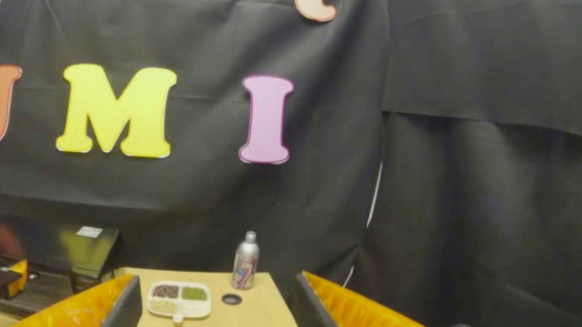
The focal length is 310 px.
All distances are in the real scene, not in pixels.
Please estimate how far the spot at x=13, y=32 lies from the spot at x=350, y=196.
~1.372 m
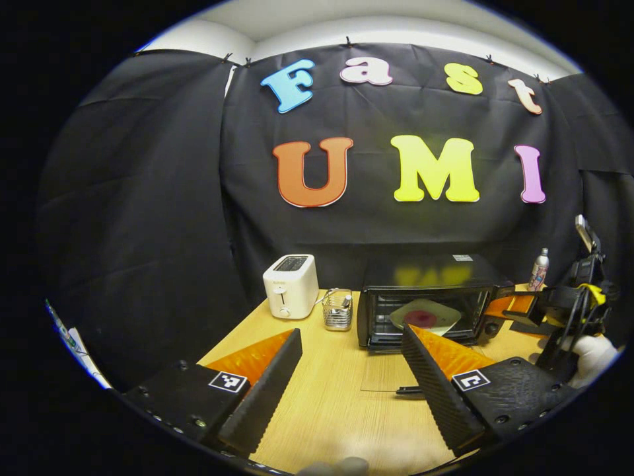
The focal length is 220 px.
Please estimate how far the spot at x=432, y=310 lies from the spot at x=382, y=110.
~0.861 m
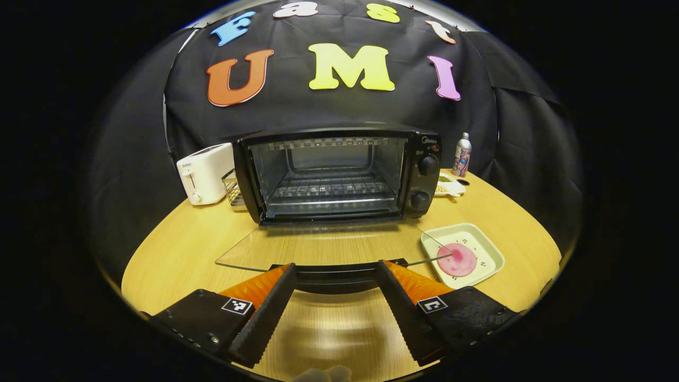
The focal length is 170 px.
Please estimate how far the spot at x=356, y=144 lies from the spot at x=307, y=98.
~0.484 m
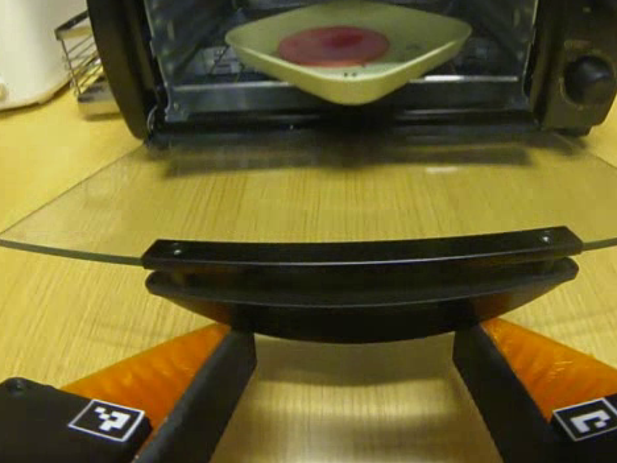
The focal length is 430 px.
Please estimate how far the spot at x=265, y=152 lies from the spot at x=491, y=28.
~0.216 m
